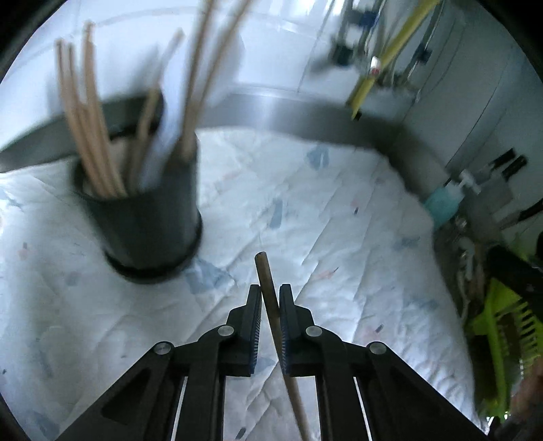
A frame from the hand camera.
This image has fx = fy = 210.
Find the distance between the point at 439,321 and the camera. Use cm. around 23 centimeters
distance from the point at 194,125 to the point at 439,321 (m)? around 0.39 meters
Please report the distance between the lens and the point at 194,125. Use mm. around 111 millimeters
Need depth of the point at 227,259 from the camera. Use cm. around 21 centimeters
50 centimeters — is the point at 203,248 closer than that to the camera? yep
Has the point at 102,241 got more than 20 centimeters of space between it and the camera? nope
